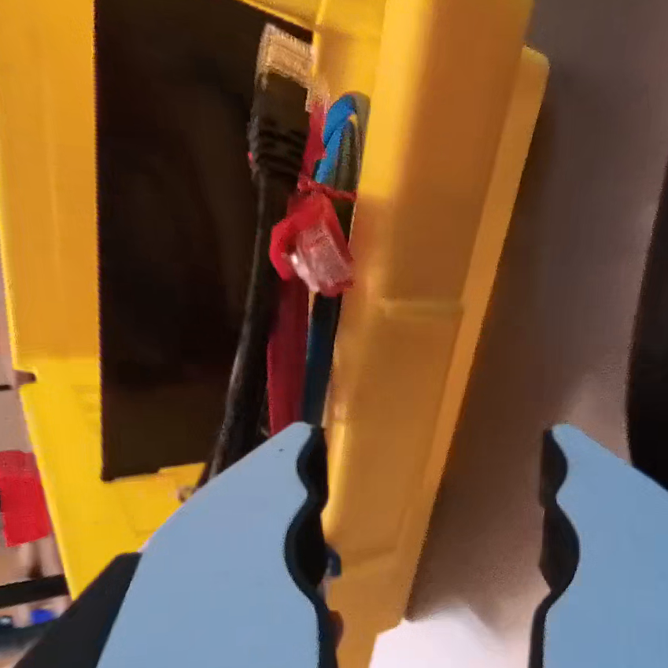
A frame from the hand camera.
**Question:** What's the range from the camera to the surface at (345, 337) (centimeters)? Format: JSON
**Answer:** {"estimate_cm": 15.3}

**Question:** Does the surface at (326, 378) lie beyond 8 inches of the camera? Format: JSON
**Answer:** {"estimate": false}

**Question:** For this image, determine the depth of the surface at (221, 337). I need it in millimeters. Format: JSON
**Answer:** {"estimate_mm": 290}

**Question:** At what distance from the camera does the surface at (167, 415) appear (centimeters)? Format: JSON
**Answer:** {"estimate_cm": 29.4}

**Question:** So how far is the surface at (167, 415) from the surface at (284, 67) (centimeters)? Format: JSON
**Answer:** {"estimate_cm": 16.9}

